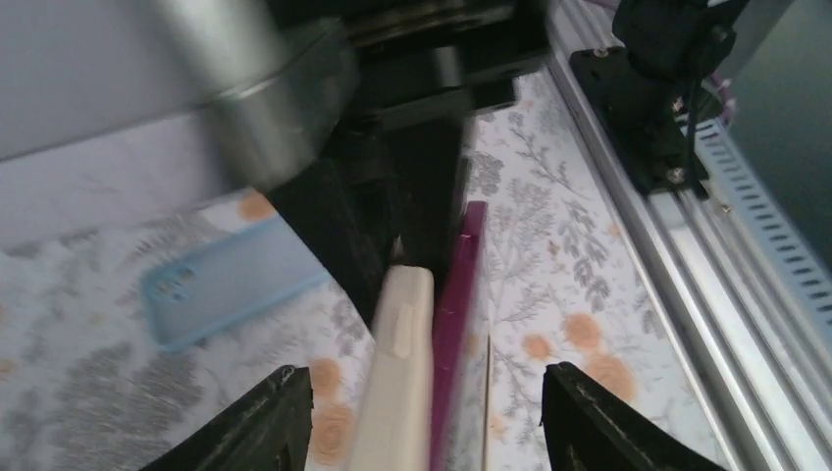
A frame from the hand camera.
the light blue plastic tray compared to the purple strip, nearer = purple strip
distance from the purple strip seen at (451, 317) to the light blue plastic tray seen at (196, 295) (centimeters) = 32
